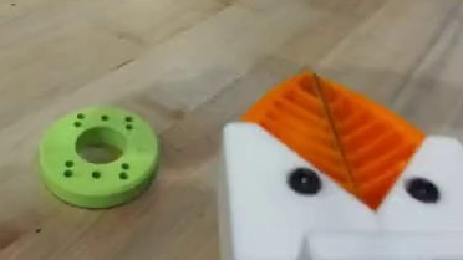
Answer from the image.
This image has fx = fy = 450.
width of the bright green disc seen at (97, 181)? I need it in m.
0.086 meters
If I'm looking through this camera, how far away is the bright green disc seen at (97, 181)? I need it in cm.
31.7 centimeters
